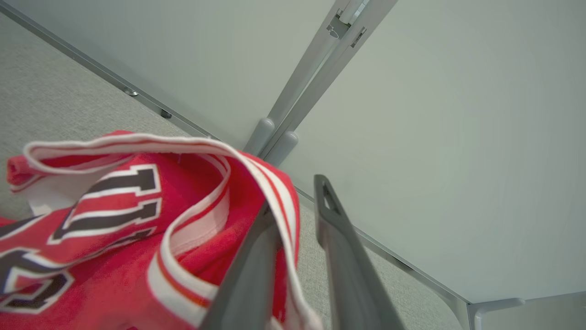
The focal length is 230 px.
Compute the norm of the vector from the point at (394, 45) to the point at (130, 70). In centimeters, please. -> 59.3 cm
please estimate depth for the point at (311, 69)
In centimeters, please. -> 44.1 cm
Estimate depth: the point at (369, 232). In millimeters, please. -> 744 mm
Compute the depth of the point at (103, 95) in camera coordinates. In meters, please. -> 0.251 m
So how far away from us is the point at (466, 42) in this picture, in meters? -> 0.348 m
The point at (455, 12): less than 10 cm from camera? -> No
